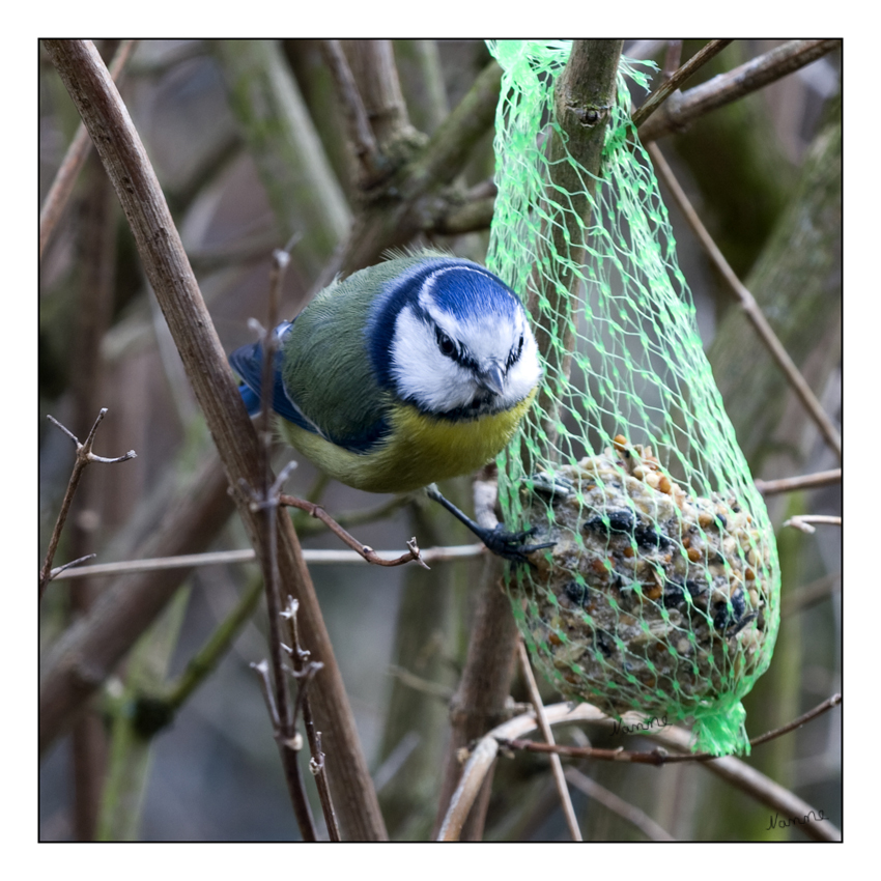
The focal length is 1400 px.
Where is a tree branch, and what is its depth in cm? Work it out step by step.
Pixel: (212, 395)
Edge pixels: (76, 40), (380, 836)
Apparent size = √((380 - 76)² + (836 - 40)²) = 852 px
Physical size ≈ 19.0 cm
Depth = focal length × physical size / apparent size = 1400 × 19.0 / 852 = 31.2 cm
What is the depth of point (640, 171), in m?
0.326
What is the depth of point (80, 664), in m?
0.440
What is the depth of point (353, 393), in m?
0.364
